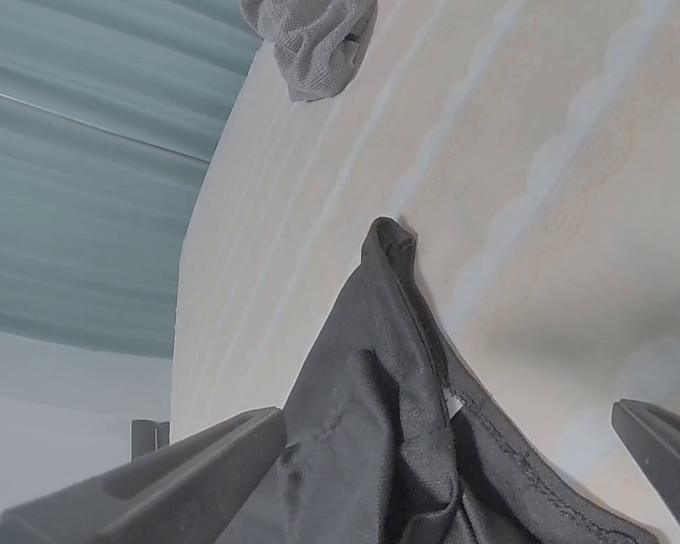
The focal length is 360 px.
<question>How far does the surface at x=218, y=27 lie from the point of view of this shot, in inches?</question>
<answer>Around 48.6 inches.</answer>
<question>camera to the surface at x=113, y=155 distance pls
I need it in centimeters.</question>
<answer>The surface at x=113, y=155 sits about 150.6 centimeters away.</answer>
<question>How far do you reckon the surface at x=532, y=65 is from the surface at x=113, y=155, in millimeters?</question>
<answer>Estimated: 1820 millimeters.</answer>
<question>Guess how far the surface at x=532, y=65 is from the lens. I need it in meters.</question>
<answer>Maybe 0.128 meters.</answer>
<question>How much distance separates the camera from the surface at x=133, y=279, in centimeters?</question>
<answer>Roughly 201.6 centimeters from the viewpoint.</answer>
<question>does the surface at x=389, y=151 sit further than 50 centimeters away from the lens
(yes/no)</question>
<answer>No.</answer>
